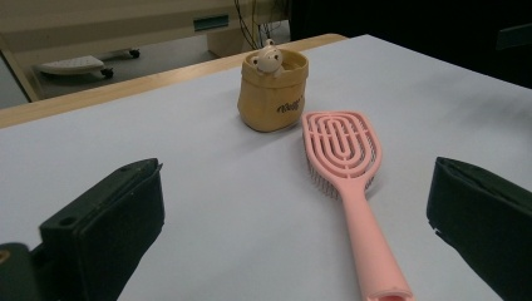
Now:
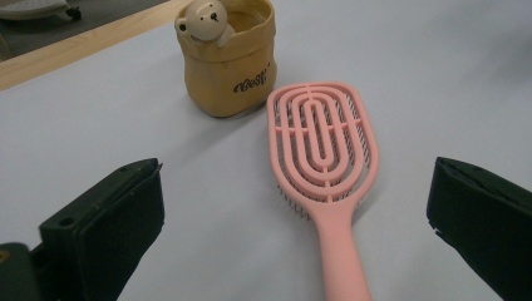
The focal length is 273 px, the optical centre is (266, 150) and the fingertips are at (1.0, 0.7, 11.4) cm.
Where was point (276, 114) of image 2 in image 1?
[309, 125]
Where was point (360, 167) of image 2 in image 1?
[369, 159]
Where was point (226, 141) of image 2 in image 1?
[266, 147]
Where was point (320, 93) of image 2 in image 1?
[338, 116]
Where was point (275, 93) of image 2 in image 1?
[306, 114]
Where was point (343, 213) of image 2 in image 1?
[359, 186]
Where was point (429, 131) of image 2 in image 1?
[420, 151]
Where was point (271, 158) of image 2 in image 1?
[307, 150]
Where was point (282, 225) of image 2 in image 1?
[312, 199]
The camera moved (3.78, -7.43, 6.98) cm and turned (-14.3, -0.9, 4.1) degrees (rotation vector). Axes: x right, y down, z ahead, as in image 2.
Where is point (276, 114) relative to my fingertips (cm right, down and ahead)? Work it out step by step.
Same point in image 1: (309, 125)
Lens distortion: small
With the camera's turn undone = (309, 125) rotated by (14.3, 0.9, -4.1) degrees = (311, 50)
Shift in y = 50 - 114 = -64 px
Pixels from centre = 50 - 150 = -100 px
Depth = (focal length × move down - pixels from centre × move ahead) / shift = (273 × (-7.43) - (-100) × 6.98) / (-64) = (-2028.39 - (-698)) / (-64) = -1330.39 / (-64) = 20.8 cm
Right of the camera = (x - centre x) × depth / focal length = (276 - 266) × 20.8 / 273 = 0.8 cm
Down from the camera = (y - centre y) × depth / focal length = (114 - 150) × 20.8 / 273 = -2.7 cm
Offset = (right, down, depth) - fingertips = (0.8, -2.7, 20.8) - (1.0, 0.7, 11.4) = (-0.2, -3.4, 9.4) cm
Between the fingers? no
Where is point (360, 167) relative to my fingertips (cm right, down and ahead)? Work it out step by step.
Same point in image 1: (369, 159)
Lens distortion: small
With the camera's turn undone = (369, 159) rotated by (14.3, 0.9, -4.1) degrees = (375, 82)
Shift in y = 82 - 167 = -85 px
Pixels from centre = 82 - 150 = -68 px
Depth = (focal length × move down - pixels from centre × move ahead) / shift = (273 × (-7.43) - (-68) × 6.98) / (-85) = (-2028.39 - (-474.64)) / (-85) = -1553.75 / (-85) = 18.3 cm
Right of the camera = (x - centre x) × depth / focal length = (360 - 266) × 18.3 / 273 = 6.3 cm
Down from the camera = (y - centre y) × depth / focal length = (167 - 150) × 18.3 / 273 = 1.1 cm
Offset = (right, down, depth) - fingertips = (6.3, 1.1, 18.3) - (1.0, 0.7, 11.4) = (5.3, 0.4, 6.9) cm
Between the fingers? no
